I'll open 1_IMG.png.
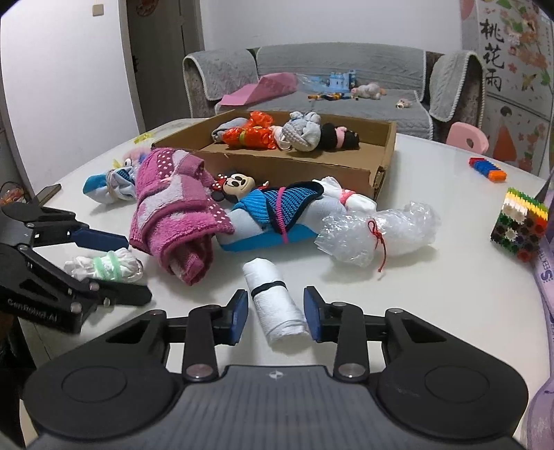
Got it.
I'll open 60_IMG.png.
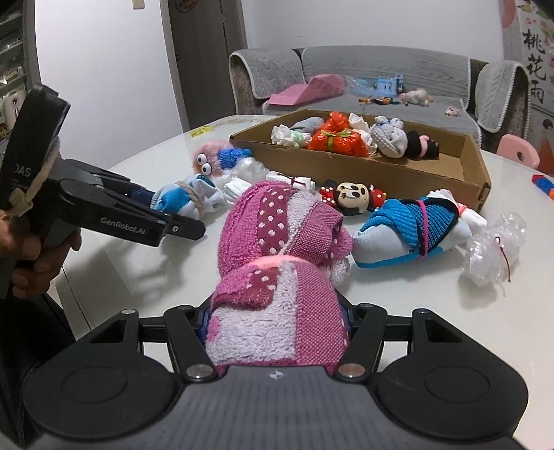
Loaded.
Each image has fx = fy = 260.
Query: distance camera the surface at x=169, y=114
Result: ~1458 mm
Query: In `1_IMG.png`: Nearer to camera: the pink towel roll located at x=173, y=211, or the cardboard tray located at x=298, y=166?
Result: the pink towel roll
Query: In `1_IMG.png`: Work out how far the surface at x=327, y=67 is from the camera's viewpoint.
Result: ~1376 mm
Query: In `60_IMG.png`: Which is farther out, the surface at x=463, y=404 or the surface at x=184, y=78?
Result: the surface at x=184, y=78
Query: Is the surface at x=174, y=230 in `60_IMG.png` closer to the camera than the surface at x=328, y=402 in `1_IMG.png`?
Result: no
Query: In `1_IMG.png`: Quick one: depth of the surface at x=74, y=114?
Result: ~1029 mm
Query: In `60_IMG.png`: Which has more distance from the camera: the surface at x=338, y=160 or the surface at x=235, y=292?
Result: the surface at x=338, y=160
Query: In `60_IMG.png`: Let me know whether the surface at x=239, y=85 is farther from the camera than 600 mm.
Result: yes
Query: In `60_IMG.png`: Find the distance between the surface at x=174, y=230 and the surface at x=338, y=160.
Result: ~173 mm
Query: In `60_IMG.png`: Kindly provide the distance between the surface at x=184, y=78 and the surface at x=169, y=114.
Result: ~1044 mm
